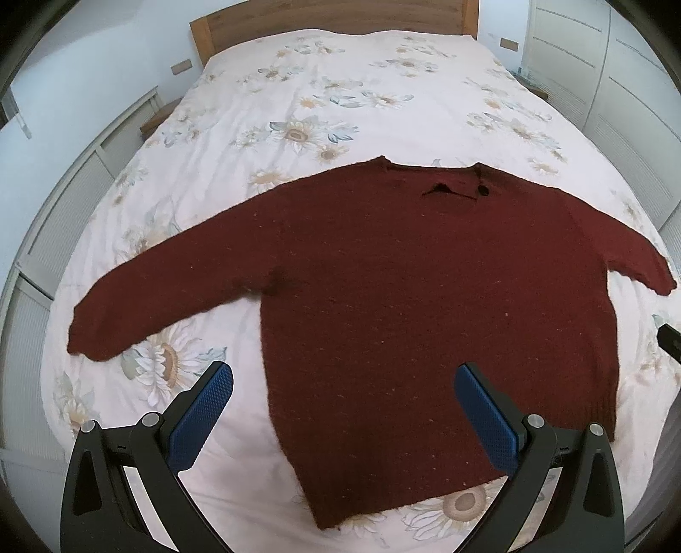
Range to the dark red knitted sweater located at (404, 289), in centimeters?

28.6 centimeters

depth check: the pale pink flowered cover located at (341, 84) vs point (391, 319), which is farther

the pale pink flowered cover located at (341, 84)

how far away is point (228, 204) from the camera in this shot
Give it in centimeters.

38.4 centimeters

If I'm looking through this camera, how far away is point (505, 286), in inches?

10.9 inches

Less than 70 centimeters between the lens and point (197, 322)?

yes

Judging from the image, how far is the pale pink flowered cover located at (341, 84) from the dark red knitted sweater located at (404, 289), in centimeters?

74.1 centimeters

